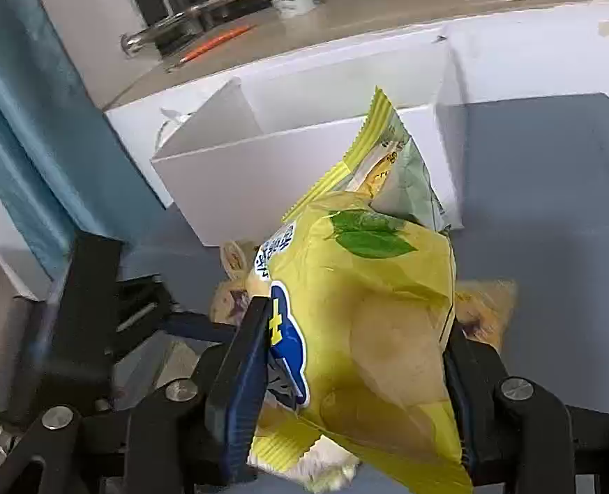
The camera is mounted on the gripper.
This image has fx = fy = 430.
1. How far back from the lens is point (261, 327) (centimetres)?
9.8 cm.
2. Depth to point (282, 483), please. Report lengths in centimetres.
24.4 cm.
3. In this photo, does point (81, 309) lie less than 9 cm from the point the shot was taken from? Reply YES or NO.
NO.
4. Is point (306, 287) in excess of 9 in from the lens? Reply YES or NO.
NO.
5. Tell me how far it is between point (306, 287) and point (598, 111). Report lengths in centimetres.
46.7 cm.
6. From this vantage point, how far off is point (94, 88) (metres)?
0.811 m.
